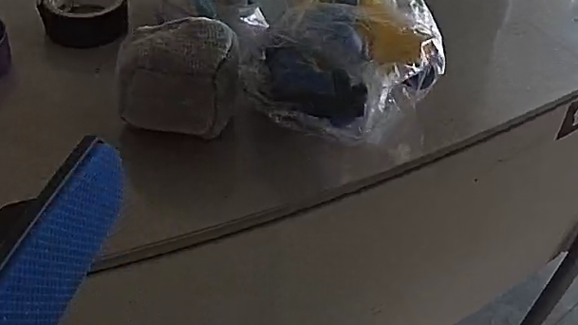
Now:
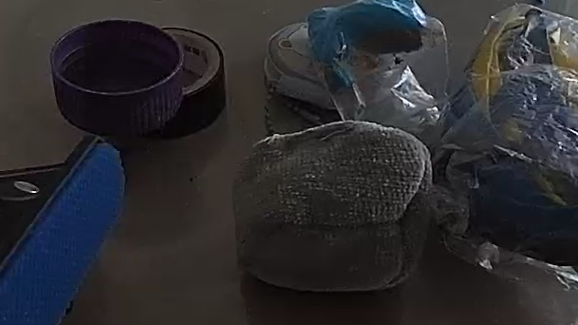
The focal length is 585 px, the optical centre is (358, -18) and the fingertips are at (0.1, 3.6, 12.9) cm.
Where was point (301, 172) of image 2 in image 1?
[153, 39]
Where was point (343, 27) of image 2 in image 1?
out of view
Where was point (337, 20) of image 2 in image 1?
out of view
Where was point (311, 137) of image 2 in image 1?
[166, 27]
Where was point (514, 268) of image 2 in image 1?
[293, 121]
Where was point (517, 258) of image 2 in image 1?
[296, 113]
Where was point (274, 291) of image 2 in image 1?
[141, 136]
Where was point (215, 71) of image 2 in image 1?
[120, 4]
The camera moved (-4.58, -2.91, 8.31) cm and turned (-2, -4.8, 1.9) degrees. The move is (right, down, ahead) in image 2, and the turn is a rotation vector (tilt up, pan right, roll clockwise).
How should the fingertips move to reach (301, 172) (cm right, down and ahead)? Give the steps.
Same point in image 1: (153, 39)
Lens distortion: small
Corrected for the turn = (153, 39) rotated by (2, 4.8, -1.9) degrees = (209, 23)
Shift in y = 23 - 172 = -149 px
Pixels from centre = 23 - (-18) = 41 px
Depth = (focal length * move down - pixels from centre * move ahead) / shift = (585 * (-2.91) - 41 * 8.31) / (-149) = (-1702.35 - 340.71) / (-149) = -2043.06 / (-149) = 13.7 cm
Right of the camera: about -1.4 cm
Down from the camera: about 4.6 cm
From the fingertips = (right, down, depth) - fingertips = (-1.4, 4.6, 13.7) - (0.1, 3.6, 12.9) = (-1.5, 1.0, 0.8) cm
Would the fingertips close on that exact spot? maybe
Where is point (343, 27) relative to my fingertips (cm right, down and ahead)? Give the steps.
Same point in image 1: out of view, so can't triangulate
Estimated depth: about 22.0 cm
Right of the camera = (x - centre x) * depth / focal length = (343 - 358) * 22.0 / 585 = -0.6 cm
Down from the camera = (y - centre y) * depth / focal length = (27 - (-18)) * 22.0 / 585 = 1.7 cm
From the fingertips = (right, down, depth) - fingertips = (-0.6, 1.7, 22.0) - (0.1, 3.6, 12.9) = (-0.7, -1.9, 9.1) cm
Would the fingertips close on that exact spot? no
